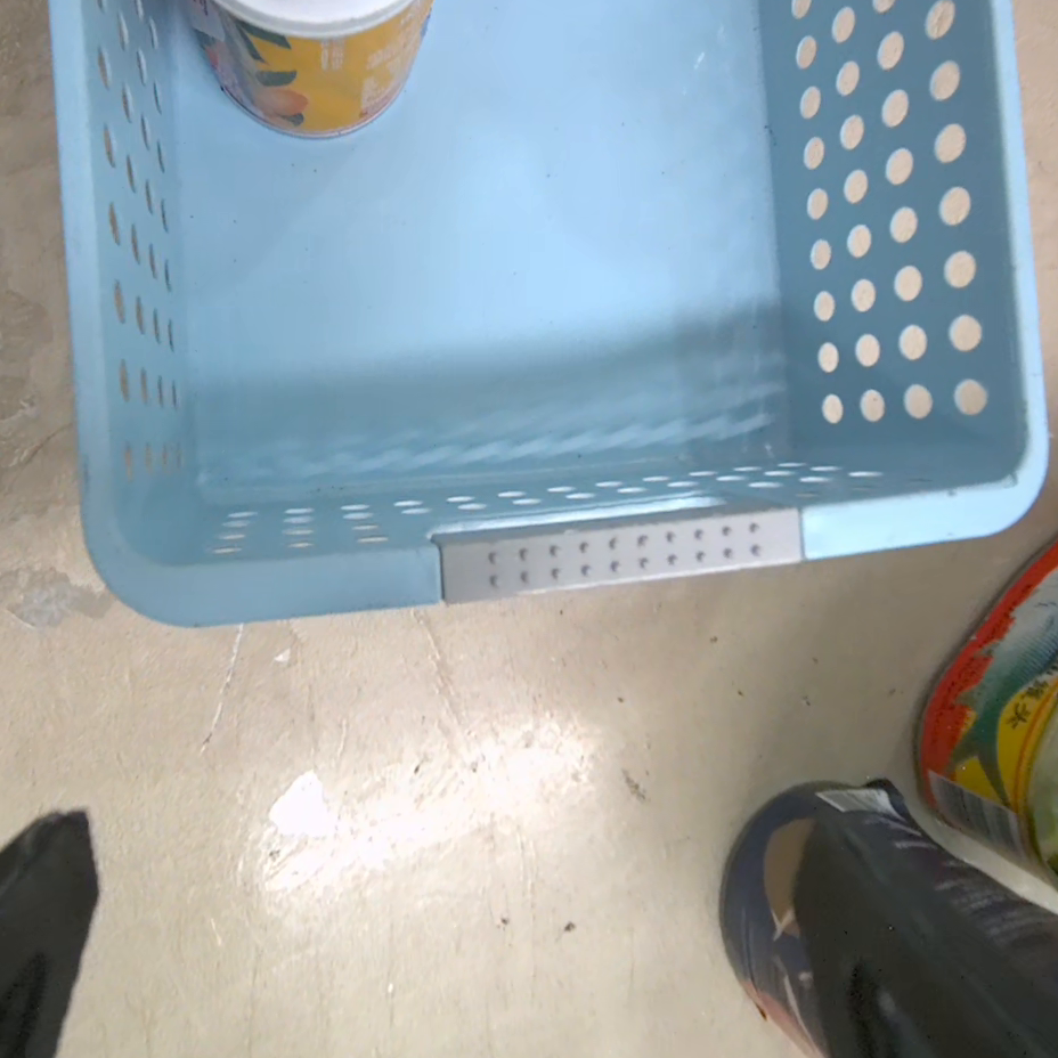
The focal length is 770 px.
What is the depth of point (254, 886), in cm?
22.1
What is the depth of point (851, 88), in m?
0.228
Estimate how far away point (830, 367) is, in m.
0.236
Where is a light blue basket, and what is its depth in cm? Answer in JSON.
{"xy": [456, 350], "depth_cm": 23.4}
